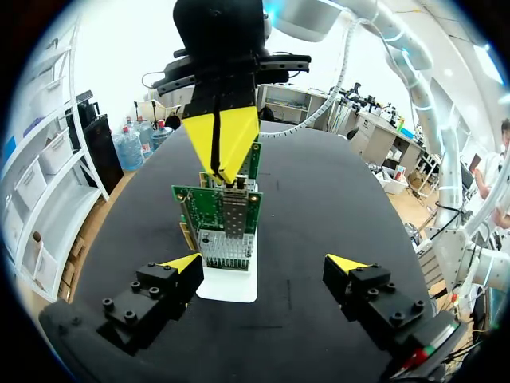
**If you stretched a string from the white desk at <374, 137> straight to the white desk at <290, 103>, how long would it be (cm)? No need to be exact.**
149 cm.

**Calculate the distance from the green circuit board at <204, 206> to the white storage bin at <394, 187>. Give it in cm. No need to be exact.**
234 cm.

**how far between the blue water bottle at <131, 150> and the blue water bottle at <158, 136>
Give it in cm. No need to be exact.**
39 cm.

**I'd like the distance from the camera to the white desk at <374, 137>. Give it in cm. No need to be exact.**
153 cm.

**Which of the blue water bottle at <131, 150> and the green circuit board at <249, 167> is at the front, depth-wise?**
The green circuit board.

